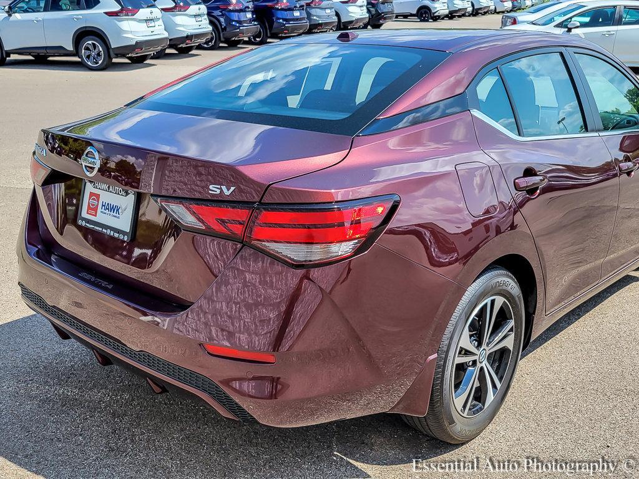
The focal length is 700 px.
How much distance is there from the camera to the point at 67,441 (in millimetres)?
2818

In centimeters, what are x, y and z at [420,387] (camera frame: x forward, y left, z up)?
(254, -36, -53)

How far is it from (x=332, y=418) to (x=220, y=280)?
631 mm

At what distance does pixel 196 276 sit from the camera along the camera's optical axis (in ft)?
7.61

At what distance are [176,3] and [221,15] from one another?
2.30m

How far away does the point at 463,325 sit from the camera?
2.61 meters

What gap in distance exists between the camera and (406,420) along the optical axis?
2.78 meters

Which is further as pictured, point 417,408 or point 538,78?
point 538,78

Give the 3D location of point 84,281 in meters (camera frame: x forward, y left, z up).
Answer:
(2.61, 0.87, -0.16)

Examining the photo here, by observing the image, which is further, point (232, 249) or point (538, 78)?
point (538, 78)

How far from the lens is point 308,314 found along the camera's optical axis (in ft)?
7.24

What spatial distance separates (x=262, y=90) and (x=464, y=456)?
5.73 feet

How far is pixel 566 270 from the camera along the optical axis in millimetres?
3268

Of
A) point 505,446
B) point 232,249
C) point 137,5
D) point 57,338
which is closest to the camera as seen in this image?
point 232,249

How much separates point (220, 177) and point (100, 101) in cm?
970

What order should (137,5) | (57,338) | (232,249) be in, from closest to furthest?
(232,249), (57,338), (137,5)

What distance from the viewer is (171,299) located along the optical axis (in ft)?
7.89

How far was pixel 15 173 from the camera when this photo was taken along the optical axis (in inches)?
273

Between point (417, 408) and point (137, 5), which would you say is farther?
point (137, 5)

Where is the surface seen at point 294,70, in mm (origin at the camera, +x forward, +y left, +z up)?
(3203, 113, 773)

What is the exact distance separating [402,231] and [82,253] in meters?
1.24

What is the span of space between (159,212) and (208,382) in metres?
0.59

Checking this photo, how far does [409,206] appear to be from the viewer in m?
2.34
